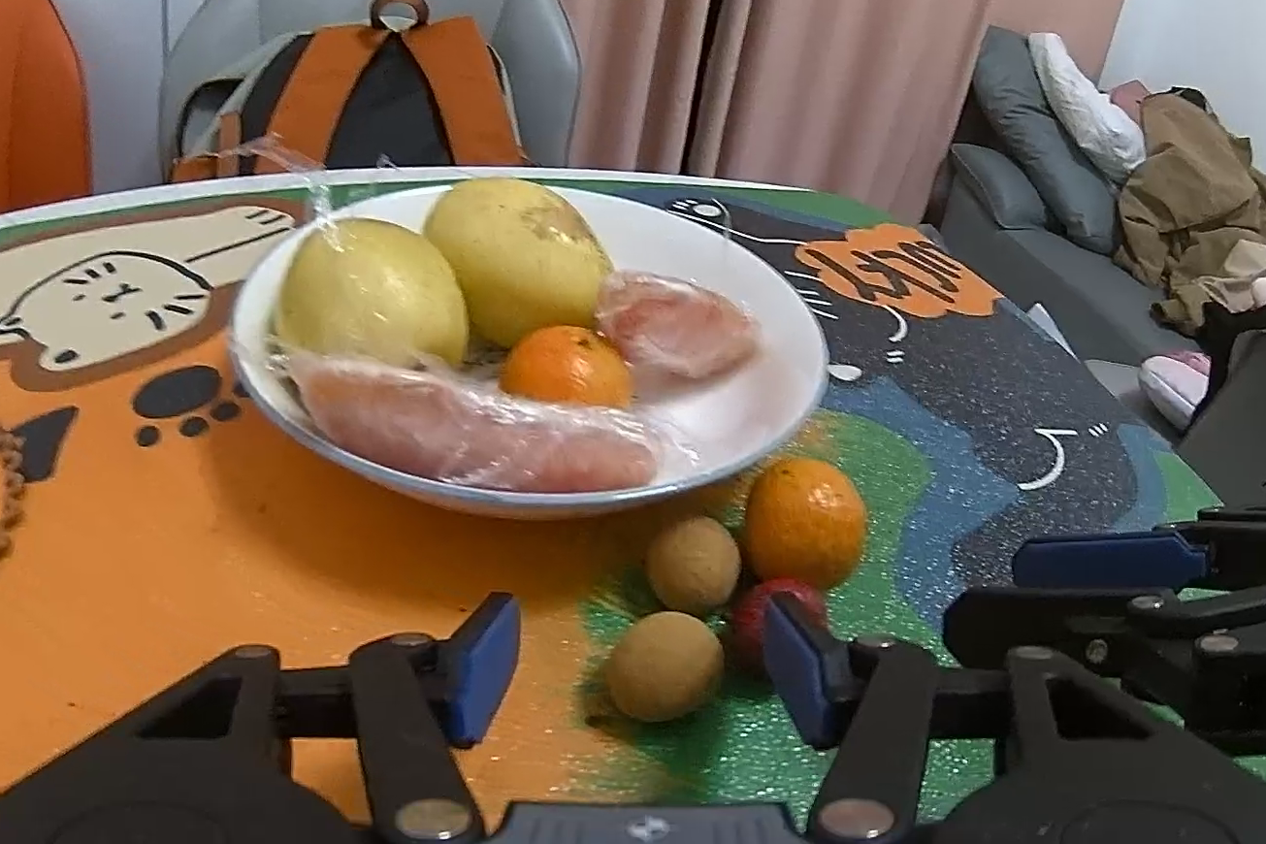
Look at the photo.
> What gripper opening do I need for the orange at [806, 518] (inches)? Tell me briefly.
The orange at [806, 518] is approximately 1.4 in in width.
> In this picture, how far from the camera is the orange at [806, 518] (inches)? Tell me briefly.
The estimated depth of the orange at [806, 518] from the camera is 7.4 in.
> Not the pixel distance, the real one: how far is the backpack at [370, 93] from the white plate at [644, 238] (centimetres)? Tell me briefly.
Straight-line distance, the backpack at [370, 93] to the white plate at [644, 238]: 46.0 cm.
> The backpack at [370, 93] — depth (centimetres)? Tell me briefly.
The range from the camera to the backpack at [370, 93] is 60.3 cm.
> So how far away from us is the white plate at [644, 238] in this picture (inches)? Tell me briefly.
The white plate at [644, 238] is at a depth of 12.3 in.
